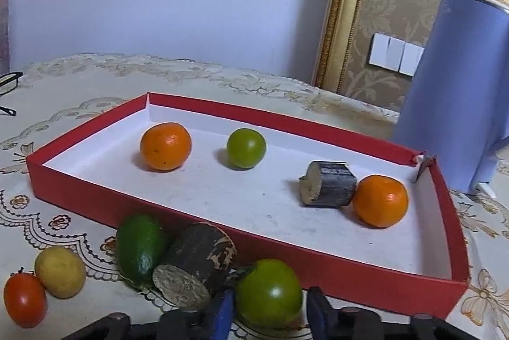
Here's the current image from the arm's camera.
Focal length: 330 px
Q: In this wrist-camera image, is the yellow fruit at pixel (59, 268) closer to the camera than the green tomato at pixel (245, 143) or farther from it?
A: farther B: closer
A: B
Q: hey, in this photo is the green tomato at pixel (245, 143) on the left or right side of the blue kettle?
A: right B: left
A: B
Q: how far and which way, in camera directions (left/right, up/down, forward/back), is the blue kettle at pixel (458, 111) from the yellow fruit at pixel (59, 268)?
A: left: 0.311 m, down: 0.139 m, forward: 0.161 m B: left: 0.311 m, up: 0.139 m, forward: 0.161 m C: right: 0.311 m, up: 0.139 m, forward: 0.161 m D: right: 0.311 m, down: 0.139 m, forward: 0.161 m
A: C
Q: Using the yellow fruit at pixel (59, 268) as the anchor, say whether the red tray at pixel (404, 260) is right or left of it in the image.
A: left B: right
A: B
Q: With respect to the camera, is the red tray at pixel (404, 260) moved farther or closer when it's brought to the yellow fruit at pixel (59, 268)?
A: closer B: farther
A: A
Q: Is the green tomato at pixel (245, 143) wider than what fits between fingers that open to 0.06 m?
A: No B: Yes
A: A
